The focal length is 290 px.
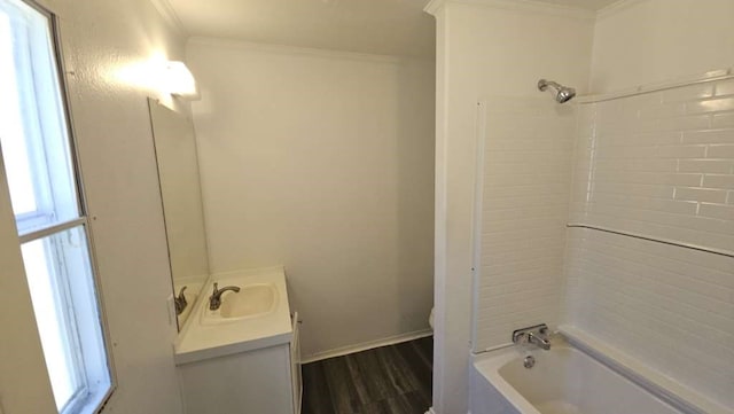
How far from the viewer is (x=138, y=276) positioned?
3.45 feet

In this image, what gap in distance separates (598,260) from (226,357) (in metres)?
2.08

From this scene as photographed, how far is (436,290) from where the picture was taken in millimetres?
1741

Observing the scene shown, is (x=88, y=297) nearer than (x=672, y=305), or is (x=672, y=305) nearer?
(x=88, y=297)

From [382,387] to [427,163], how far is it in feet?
5.91

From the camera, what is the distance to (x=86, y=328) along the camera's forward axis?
786 mm

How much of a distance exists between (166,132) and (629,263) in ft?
8.15

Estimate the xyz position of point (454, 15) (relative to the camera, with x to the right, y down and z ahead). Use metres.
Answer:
(0.44, -0.95, 1.46)

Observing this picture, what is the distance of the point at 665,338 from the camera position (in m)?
1.44

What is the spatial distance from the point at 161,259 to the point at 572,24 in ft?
7.98

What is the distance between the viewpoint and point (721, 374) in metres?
1.26

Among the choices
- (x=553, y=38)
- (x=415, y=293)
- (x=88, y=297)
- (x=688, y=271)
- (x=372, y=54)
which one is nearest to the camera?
(x=88, y=297)

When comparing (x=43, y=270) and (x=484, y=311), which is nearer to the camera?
(x=43, y=270)

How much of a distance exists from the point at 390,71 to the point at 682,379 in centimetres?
249

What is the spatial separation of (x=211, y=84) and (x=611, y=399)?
3.07 metres

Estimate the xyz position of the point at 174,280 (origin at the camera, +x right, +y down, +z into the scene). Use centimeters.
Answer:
(-93, 36, 142)

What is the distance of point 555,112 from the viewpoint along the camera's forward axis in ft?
5.45

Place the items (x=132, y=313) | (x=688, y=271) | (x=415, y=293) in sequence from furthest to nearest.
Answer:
1. (x=415, y=293)
2. (x=688, y=271)
3. (x=132, y=313)

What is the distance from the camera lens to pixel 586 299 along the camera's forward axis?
1.78 m

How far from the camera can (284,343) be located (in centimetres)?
146

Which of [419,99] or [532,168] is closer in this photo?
[532,168]

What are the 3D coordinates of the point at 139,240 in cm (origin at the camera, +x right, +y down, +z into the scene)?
(-84, 12, 108)

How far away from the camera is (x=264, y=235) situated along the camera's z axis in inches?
88.0
